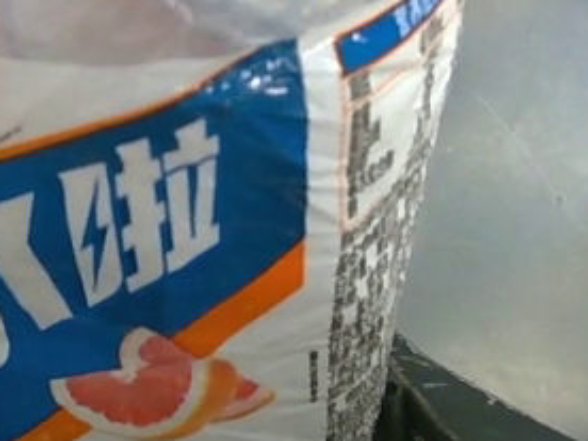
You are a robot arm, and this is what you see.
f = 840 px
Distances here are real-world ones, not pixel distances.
Input: Could you work out the distance between the spot at (x=292, y=271) and the spot at (x=563, y=113)?
Output: ~0.552 metres.
Input: Between the spot at (x=84, y=435) and the spot at (x=248, y=246), how far is it?
Output: ~0.029 metres.
Input: Give the depth of the spot at (x=256, y=410) relative to the camera.
Output: ~0.079 metres.
Input: What is the distance between the camera and the spot at (x=356, y=356)?
Output: ~0.081 metres.
